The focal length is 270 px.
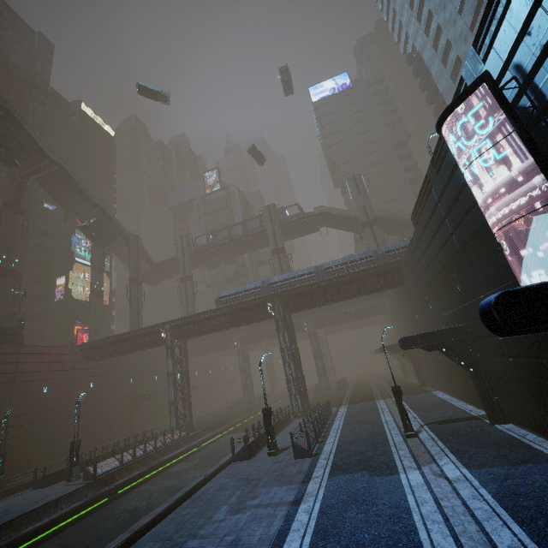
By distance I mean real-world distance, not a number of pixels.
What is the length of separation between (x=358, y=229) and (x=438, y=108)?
20.2 m

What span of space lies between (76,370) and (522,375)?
138 ft

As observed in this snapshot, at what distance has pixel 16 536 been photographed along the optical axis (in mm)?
12523

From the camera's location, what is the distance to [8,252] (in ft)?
113

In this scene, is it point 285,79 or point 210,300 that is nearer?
point 285,79

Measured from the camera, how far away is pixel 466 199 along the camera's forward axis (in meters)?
11.5

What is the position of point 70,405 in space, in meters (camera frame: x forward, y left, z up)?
(32.00, 23.75, -15.35)

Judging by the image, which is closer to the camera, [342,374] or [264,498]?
[264,498]

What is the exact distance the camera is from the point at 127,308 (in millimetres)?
76938

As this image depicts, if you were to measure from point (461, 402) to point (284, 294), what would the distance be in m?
16.9

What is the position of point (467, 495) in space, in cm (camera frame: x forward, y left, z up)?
(812, -572, -656)

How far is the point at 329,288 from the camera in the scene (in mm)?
27844

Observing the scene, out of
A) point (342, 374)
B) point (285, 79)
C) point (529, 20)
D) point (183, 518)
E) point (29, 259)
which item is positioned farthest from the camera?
point (342, 374)

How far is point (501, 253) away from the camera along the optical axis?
414 inches

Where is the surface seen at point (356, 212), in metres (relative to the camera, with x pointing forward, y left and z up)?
(42.59, -12.84, 9.52)

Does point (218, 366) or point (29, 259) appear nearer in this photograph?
point (29, 259)

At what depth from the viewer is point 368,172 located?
57625 millimetres

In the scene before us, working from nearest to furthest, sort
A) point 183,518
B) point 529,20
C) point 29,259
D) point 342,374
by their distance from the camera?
point 529,20, point 183,518, point 29,259, point 342,374

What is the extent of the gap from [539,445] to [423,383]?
21.3 meters

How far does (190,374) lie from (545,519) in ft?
185

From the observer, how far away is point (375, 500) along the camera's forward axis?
8805 millimetres

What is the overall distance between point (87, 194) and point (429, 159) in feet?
271

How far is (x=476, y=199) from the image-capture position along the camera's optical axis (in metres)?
10.8
